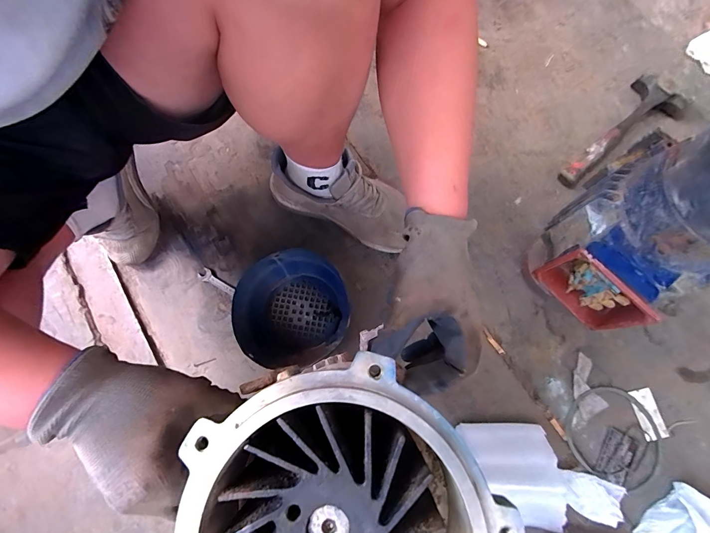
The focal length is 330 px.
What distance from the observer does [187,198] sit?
2.291ft

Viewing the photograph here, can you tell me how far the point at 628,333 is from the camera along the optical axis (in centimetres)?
61.5

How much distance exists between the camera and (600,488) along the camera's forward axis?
528mm

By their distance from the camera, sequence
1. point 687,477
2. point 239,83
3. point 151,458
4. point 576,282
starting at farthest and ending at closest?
point 687,477 > point 576,282 > point 239,83 > point 151,458

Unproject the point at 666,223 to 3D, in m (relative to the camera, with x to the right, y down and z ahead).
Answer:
(0.314, -0.043, 0.336)

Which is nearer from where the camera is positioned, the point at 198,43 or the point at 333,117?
the point at 198,43

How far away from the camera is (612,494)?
0.52 metres

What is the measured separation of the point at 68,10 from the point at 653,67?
3.389 feet

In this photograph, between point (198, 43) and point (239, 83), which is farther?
point (239, 83)

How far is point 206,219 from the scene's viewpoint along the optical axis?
68.5cm

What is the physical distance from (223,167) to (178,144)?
11.5 centimetres

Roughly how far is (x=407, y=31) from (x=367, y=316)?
0.44 meters

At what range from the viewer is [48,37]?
181 millimetres

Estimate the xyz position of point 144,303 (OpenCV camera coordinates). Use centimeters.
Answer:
(-40.8, 7.2, 64.8)

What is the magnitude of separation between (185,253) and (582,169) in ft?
2.67

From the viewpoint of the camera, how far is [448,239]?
0.30 meters

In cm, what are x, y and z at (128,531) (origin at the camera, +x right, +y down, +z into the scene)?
(-36.5, 42.6, 53.7)

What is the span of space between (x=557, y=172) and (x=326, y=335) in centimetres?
57.4

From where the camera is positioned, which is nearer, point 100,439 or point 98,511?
point 100,439

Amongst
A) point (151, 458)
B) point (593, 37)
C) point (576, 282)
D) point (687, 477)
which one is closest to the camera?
point (151, 458)

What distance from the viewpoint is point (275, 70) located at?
244mm

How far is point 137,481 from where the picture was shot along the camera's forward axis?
0.22 m

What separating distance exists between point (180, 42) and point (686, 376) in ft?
2.85
